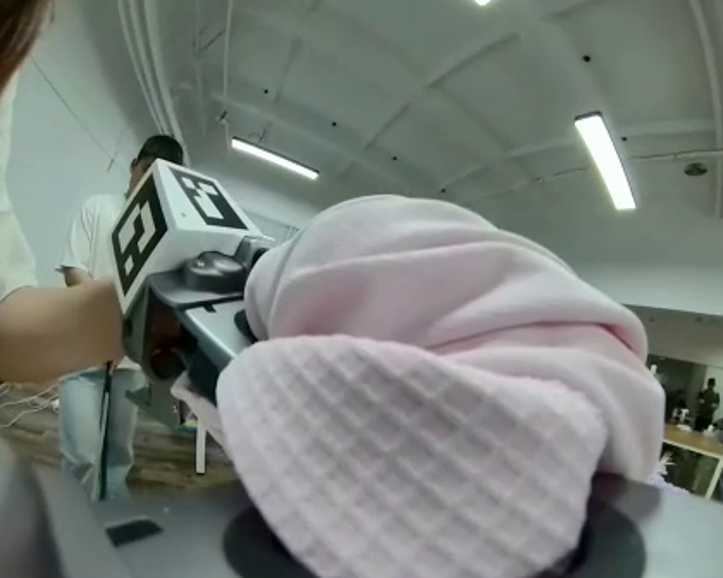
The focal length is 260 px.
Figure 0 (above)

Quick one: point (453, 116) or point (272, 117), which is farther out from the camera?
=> point (272, 117)
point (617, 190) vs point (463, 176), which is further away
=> point (463, 176)
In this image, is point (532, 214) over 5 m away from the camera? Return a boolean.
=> False
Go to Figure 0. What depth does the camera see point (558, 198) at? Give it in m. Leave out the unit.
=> 3.14
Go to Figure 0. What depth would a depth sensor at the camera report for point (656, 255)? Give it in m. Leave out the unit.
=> 1.92
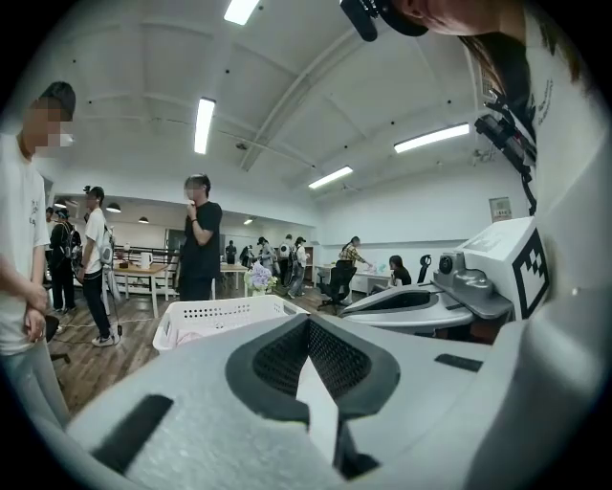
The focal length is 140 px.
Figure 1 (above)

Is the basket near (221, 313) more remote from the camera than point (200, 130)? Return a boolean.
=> False
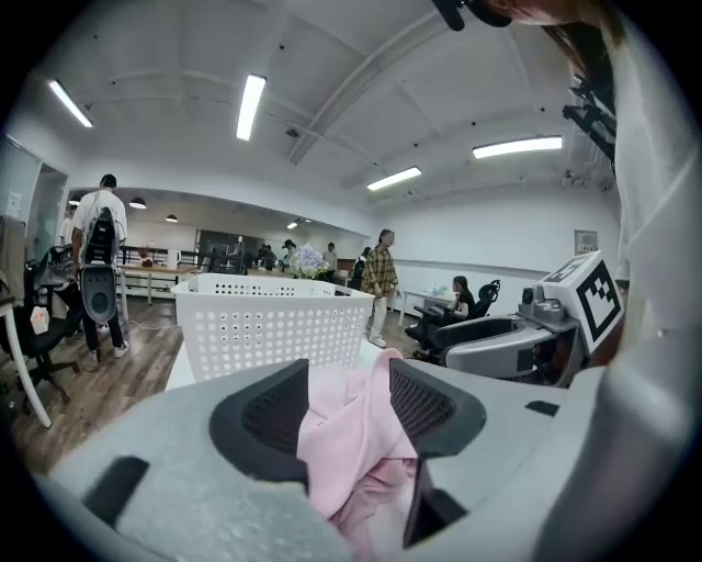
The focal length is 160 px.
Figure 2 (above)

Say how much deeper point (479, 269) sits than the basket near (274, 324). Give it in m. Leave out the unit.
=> 2.69
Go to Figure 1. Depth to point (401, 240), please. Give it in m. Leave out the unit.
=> 3.17
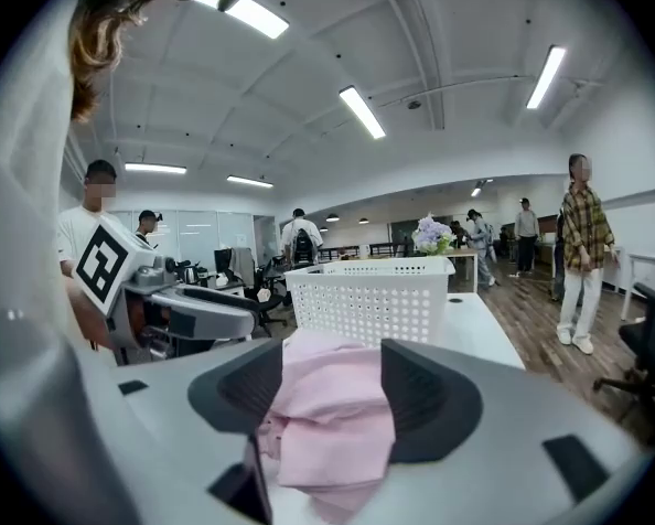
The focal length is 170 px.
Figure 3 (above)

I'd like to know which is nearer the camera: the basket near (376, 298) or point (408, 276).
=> point (408, 276)
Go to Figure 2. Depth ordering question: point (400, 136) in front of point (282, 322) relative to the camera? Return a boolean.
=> False
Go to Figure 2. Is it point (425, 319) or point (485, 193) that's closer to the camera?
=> point (425, 319)
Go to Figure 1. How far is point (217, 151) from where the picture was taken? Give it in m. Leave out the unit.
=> 2.89
